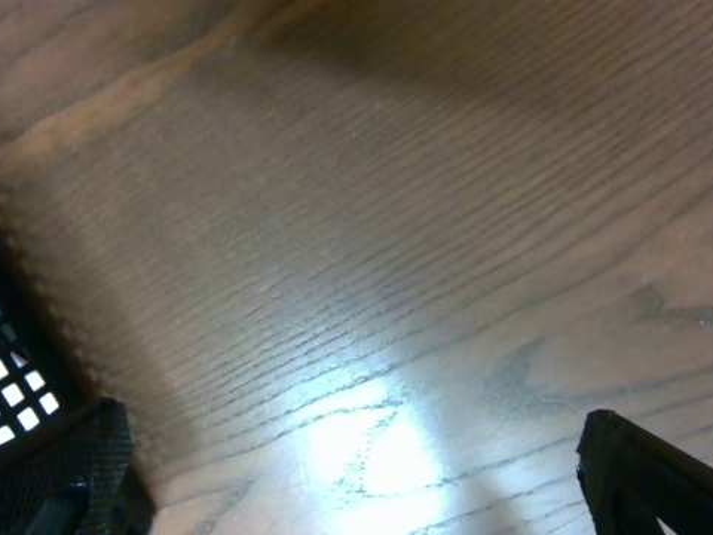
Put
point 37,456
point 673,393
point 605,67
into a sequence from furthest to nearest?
point 673,393
point 605,67
point 37,456

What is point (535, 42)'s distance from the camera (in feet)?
0.665

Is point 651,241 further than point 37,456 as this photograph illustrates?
Yes

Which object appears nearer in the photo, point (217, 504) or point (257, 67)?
point (257, 67)

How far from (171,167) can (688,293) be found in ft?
0.801

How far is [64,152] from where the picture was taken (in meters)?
0.216

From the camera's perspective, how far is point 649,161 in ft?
0.694

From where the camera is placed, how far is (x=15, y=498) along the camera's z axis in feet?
0.215

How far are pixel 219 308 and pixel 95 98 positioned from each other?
0.357 ft

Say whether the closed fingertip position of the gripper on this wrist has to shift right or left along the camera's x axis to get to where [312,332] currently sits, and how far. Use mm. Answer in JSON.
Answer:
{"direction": "left", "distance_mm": 20}

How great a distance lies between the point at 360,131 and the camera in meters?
0.212

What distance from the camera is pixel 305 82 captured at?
8.19 inches

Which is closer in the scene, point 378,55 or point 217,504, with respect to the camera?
point 378,55

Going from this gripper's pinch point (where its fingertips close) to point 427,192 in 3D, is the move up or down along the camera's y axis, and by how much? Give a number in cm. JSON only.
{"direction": "up", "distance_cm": 6.8}

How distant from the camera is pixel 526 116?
0.209m

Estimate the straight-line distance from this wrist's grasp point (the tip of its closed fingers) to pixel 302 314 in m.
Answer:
0.137

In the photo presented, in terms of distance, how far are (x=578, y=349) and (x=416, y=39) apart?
0.524ft

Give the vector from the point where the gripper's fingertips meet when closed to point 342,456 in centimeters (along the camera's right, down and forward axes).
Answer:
(-0.6, 6.1, 14.9)

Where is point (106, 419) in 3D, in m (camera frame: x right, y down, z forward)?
(-0.047, 0.028, 0.089)

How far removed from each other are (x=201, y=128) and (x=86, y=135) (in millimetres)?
53

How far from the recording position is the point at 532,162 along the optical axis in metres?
0.213

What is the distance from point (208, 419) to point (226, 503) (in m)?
0.048

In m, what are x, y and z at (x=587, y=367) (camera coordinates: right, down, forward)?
(0.110, 0.048, 0.231)

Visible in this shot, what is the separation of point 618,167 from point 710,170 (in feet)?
0.132

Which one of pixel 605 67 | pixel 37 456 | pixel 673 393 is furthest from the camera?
pixel 673 393

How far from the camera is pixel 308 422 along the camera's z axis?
0.240 meters

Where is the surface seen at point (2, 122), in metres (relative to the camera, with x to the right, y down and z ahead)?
(-0.161, -0.066, 0.214)
